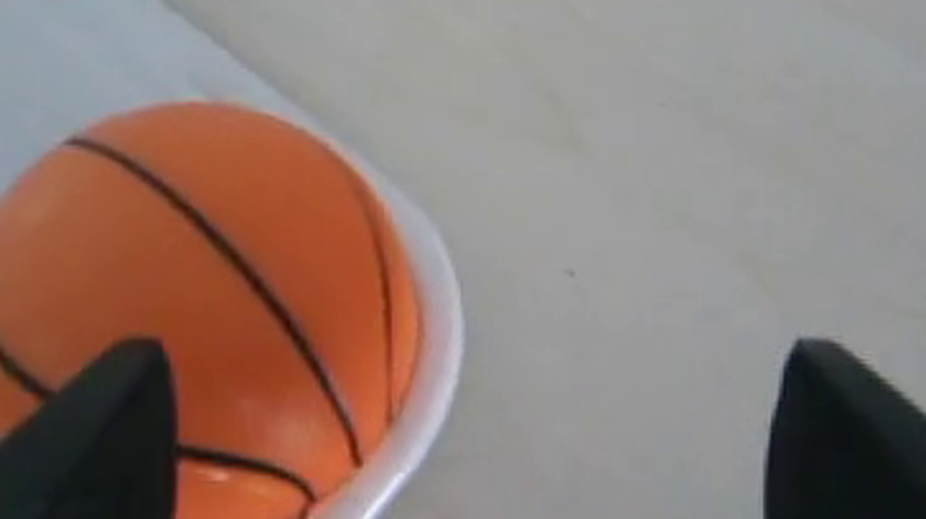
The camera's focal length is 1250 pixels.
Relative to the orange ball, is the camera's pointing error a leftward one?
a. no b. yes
a
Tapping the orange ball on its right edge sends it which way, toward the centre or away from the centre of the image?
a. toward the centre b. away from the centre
b
